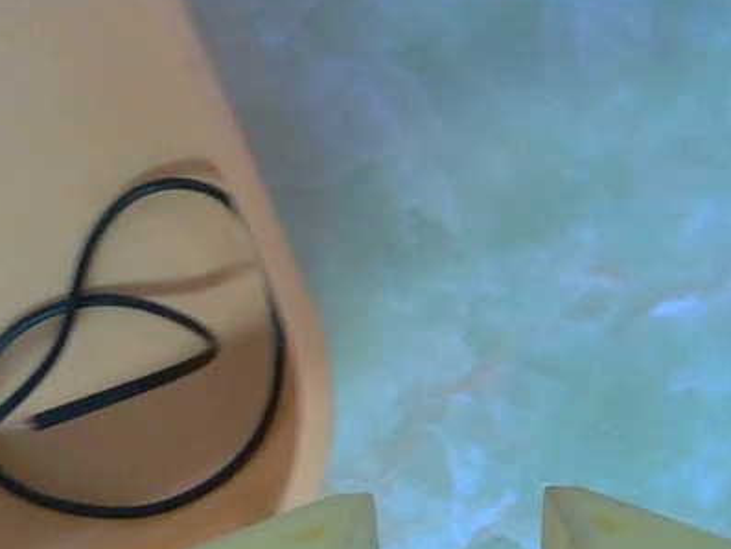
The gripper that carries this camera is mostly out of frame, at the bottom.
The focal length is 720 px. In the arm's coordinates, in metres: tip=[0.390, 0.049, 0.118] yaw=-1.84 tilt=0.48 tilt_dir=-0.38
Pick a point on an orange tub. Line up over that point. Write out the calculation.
Orange tub: at (19, 78)
Going straight down, the gripper lands at: (437, 392)
Gap right in the image: about -0.108 m
Gap up in the image: about 0.086 m
Image right, in the arm's axes = (cos(yaw), sin(yaw)) = (cos(-1.84), sin(-1.84)) = (-0.266, -0.964)
Image up, in the arm's axes = (-sin(yaw), cos(yaw)) = (0.964, -0.266)
Move = gap right * image right + gap up * image up = -0.108 * (-0.266, -0.964) + 0.086 * (0.964, -0.266) = (0.112, 0.081) m
Goal = tip + move = (0.390, 0.049) + (0.112, 0.081) = (0.502, 0.130) m
Length of the move = sqrt(0.112^2 + 0.081^2) = 0.138 m
Lined up to begin with (within 0.02 m)? 0.138 >= 0.02, so no
